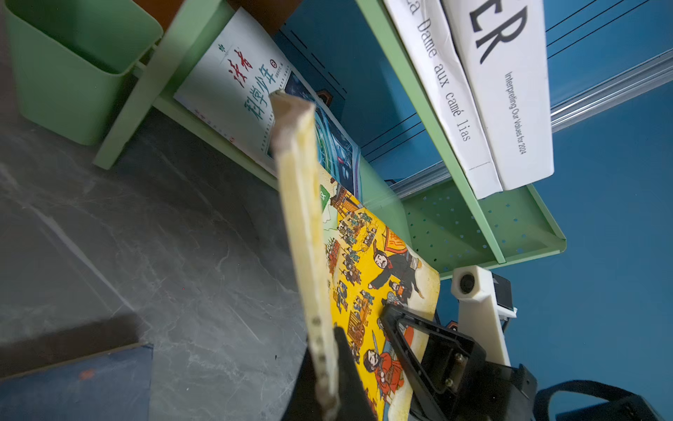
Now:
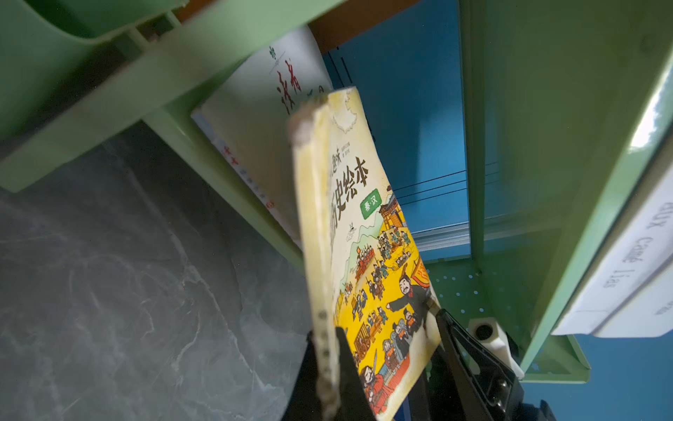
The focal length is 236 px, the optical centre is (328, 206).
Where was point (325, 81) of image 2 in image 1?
[276, 54]
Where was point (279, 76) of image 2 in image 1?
[229, 62]
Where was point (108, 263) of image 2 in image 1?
[163, 209]
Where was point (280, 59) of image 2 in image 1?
[229, 50]
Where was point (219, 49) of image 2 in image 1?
[170, 59]
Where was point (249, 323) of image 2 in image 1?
[267, 249]
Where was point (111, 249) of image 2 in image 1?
[163, 201]
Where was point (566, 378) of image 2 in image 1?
[543, 251]
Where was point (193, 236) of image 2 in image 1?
[212, 192]
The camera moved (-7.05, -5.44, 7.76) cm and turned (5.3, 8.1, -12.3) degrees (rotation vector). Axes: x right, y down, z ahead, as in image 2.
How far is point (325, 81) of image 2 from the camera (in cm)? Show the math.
Match in image 1: (276, 54)
Lens distortion: small, but non-square pixels can throw off triangulation
Depth ~ 23.6 cm
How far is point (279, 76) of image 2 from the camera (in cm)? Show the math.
Match in image 1: (229, 62)
Lens distortion: small, but non-square pixels can throw off triangulation
Depth ~ 15.8 cm
